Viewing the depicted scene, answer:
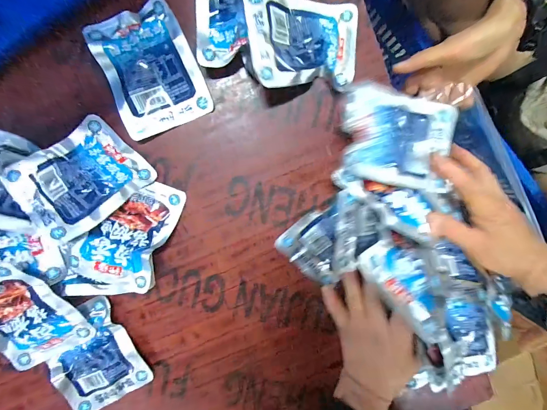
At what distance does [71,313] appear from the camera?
0.327 m

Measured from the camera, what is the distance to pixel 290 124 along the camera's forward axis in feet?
1.079

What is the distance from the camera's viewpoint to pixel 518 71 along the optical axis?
0.478 meters

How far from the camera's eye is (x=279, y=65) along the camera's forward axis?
28.0 centimetres

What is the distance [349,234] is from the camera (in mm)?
316

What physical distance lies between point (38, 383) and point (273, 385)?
329 mm

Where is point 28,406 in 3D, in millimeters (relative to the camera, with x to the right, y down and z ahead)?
(-335, 275, 401)

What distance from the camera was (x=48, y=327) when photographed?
325mm

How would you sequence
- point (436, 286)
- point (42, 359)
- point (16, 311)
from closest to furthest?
point (436, 286)
point (16, 311)
point (42, 359)

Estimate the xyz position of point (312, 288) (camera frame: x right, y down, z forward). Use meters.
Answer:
(0.049, 0.105, 0.356)

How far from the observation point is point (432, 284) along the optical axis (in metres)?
0.266

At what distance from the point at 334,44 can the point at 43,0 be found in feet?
0.981

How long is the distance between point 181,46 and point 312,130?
169 mm

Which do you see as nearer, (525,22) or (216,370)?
(525,22)

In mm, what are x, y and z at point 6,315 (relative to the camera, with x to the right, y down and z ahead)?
(-293, 121, 320)

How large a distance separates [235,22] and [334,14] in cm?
11.3

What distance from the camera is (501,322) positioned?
0.314 meters

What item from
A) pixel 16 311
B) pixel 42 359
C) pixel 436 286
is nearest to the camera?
pixel 436 286

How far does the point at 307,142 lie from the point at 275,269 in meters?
0.160

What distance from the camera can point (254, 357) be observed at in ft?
1.237

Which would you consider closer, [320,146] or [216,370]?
[320,146]

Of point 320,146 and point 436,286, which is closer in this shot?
point 436,286

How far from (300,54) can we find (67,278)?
35.8 centimetres
